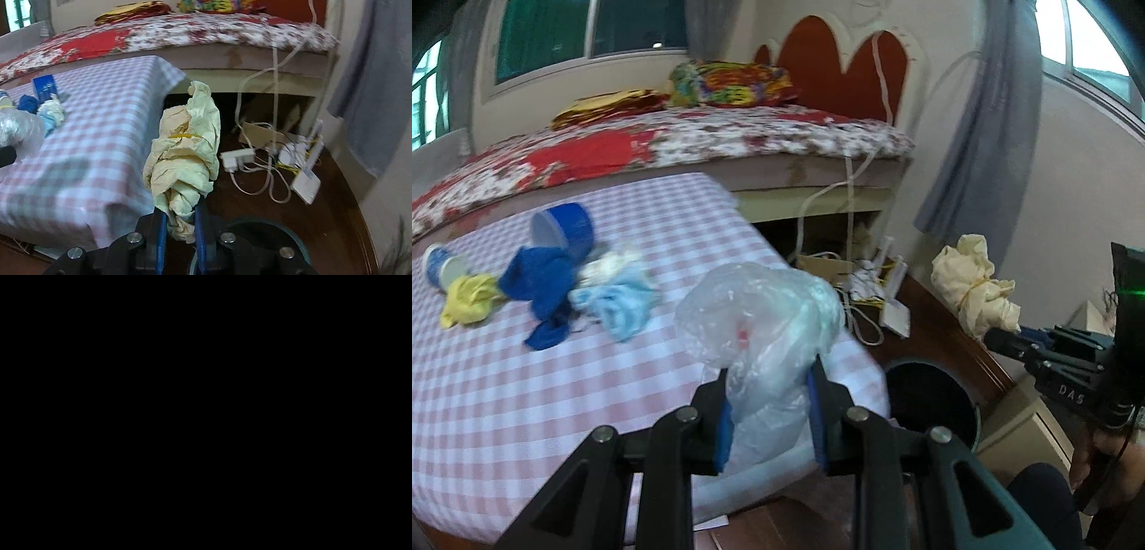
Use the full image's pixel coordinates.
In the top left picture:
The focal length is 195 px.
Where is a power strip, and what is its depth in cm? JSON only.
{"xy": [240, 158], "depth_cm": 75.2}
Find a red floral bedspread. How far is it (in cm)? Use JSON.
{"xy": [176, 32], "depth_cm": 55.2}
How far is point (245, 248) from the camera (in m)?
0.069
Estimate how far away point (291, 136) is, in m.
0.849
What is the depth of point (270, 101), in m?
0.893
